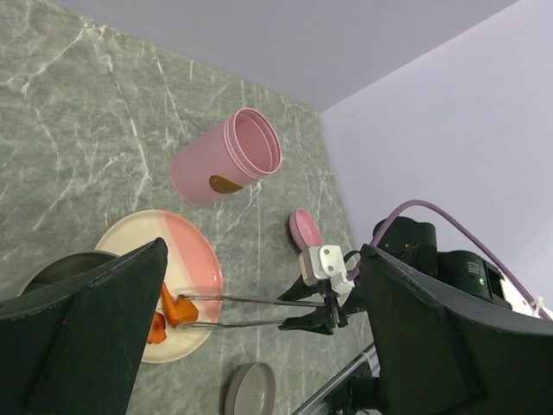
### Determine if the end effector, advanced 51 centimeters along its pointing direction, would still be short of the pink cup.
Nope.

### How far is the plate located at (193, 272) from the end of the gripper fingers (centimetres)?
Approximately 39.7 centimeters.

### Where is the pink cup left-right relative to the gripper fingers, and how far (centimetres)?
4.8 centimeters to the left.

